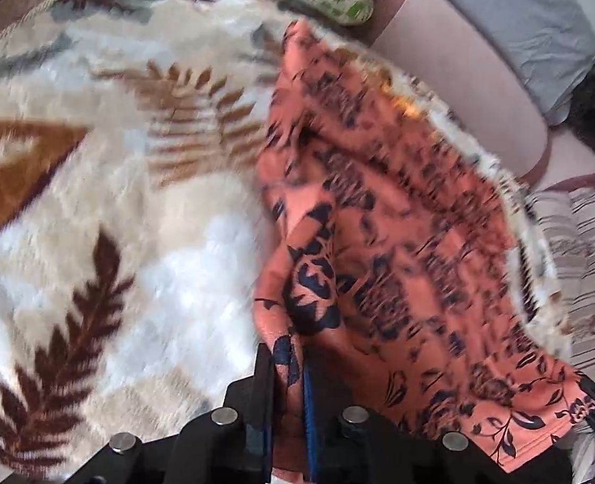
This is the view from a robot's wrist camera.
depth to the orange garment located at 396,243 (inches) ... 11.0
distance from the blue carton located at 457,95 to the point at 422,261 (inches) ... blue carton not found
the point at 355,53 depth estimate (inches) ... 19.7
